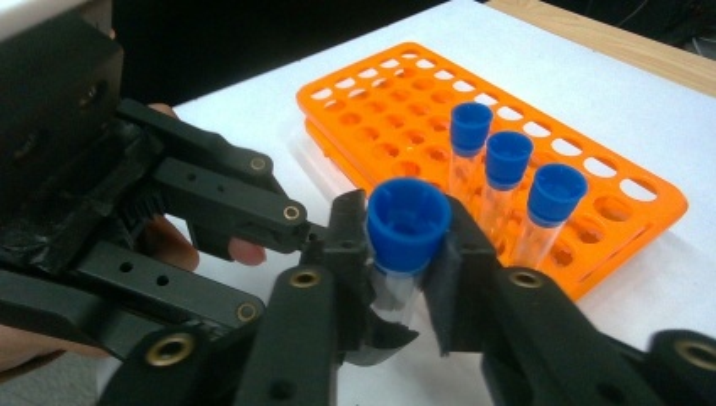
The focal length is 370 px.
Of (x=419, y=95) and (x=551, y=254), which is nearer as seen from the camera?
(x=551, y=254)

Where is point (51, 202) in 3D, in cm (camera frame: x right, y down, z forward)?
(-8.0, 0.0, 9.5)

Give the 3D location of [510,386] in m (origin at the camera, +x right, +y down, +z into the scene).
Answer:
(0.027, 0.032, 0.063)

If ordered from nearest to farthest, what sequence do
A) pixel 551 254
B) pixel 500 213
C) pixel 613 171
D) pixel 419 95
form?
1. pixel 500 213
2. pixel 551 254
3. pixel 613 171
4. pixel 419 95

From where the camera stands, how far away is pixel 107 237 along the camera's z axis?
0.104 metres

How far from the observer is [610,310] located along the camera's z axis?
8.05 inches

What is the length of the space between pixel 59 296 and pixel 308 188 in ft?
0.693

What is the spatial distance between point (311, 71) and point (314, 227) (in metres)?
0.325

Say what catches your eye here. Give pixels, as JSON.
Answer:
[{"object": "blue cap", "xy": [407, 217]}]

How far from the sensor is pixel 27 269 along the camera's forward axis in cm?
8.8

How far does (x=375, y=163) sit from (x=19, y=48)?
17.5cm

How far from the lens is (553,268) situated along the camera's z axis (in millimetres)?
173

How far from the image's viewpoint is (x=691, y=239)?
227 mm

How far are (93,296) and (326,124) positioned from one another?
0.201 m

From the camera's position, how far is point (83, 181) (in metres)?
0.101

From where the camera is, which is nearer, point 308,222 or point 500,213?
point 308,222

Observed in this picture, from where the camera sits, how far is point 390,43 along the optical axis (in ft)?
1.416

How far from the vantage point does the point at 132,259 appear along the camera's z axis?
96mm
